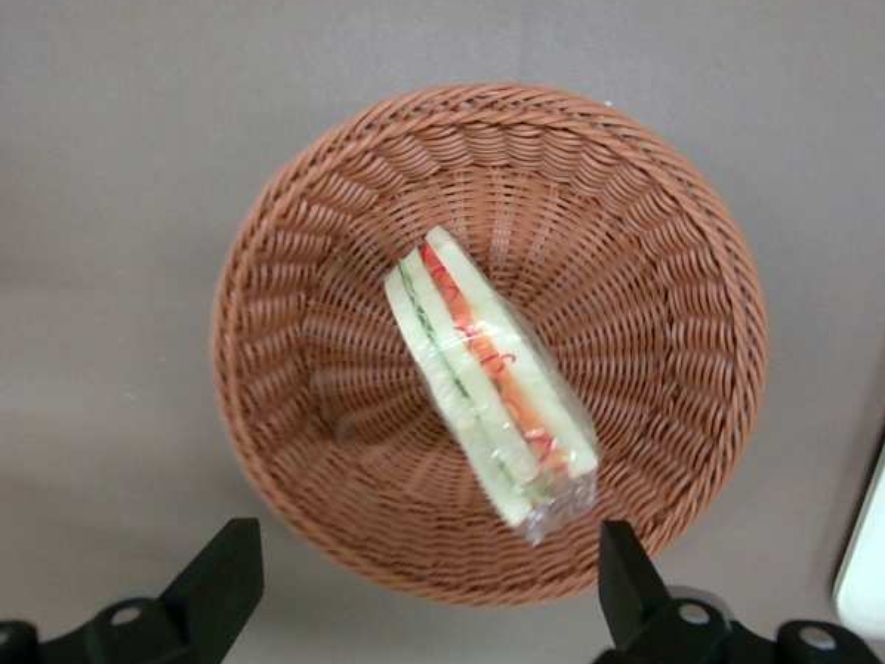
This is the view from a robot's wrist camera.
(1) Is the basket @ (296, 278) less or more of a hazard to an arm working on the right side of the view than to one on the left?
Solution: less
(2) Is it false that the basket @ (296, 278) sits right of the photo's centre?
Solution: yes
